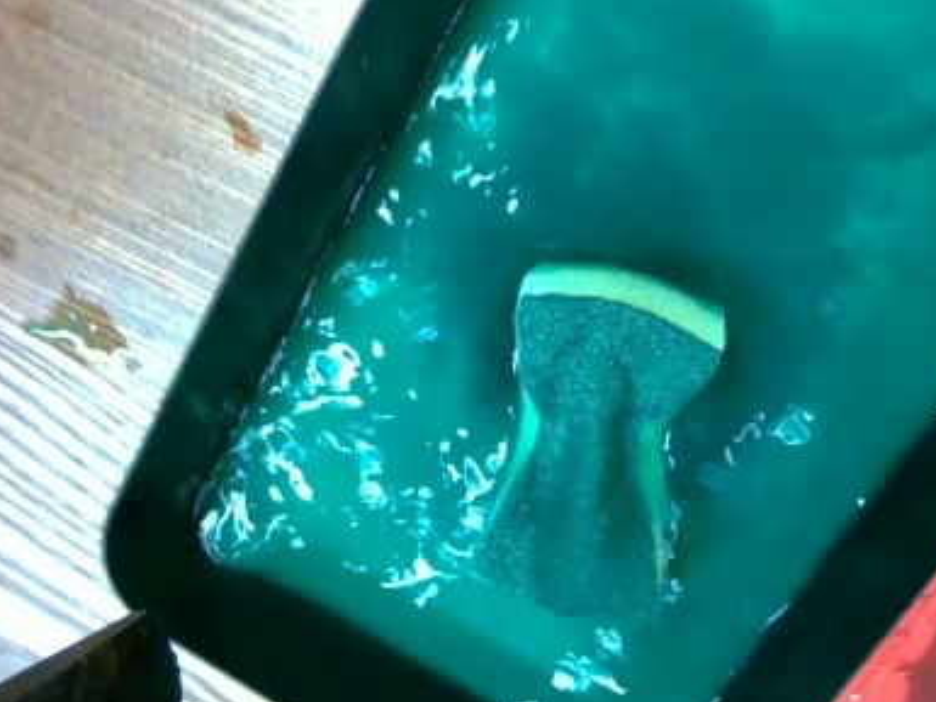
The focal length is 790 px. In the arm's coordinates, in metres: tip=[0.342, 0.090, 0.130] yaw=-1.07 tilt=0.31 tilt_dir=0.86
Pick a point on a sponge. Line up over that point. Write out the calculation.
Sponge: at (618, 338)
Where the gripper would land: (620, 432)
Gap right in the picture ≈ -0.001 m
Gap up in the picture ≈ 0.026 m
Picture right, in the arm's axes = (cos(yaw), sin(yaw)) = (cos(-1.07), sin(-1.07)) = (0.480, -0.877)
Picture up, in the arm's axes = (-sin(yaw), cos(yaw)) = (0.877, 0.480)
Move = gap right × picture right + gap up × picture up = -0.001 × (0.480, -0.877) + 0.026 × (0.877, 0.480) = (0.022, 0.013) m
Goal = tip + move = (0.342, 0.090) + (0.022, 0.013) = (0.364, 0.103) m
Length of the move = √(0.022² + 0.013²) = 0.026 m
Lined up to begin with (within 0.02 m)? 0.026 ≥ 0.02, so no
